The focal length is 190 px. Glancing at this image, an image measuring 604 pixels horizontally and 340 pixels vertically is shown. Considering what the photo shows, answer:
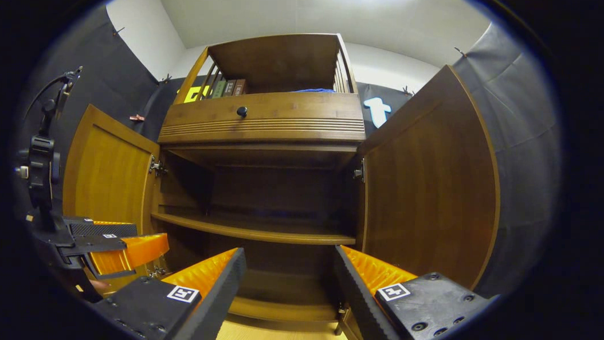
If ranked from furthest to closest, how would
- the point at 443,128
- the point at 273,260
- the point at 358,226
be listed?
the point at 273,260 > the point at 358,226 > the point at 443,128

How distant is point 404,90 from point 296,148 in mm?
1300

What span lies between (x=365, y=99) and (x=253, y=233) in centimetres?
115.0

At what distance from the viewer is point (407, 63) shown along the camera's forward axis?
74.40 inches

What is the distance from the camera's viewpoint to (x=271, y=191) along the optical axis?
0.694m

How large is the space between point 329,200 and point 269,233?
351mm

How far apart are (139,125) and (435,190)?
1.390m

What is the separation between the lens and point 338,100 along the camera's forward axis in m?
0.409

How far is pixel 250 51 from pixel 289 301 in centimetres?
108.3

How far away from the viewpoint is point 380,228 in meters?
0.283

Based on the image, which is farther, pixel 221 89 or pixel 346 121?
pixel 221 89

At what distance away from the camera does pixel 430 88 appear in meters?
0.155

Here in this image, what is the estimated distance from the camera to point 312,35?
0.547m

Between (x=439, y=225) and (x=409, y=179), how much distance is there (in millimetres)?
87

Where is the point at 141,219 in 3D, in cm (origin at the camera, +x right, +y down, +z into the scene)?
(-42.0, 15.6, 33.1)

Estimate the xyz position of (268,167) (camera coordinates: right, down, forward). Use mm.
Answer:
(-130, -12, 707)

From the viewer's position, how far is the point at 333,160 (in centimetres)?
50.4

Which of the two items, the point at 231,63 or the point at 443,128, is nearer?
the point at 443,128

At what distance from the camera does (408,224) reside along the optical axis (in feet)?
0.677

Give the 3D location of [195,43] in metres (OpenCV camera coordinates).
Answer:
(-1.309, -1.810, 1.494)

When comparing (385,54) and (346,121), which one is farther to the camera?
(385,54)

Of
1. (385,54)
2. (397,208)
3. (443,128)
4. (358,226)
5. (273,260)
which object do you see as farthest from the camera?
(385,54)

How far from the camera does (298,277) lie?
2.037ft
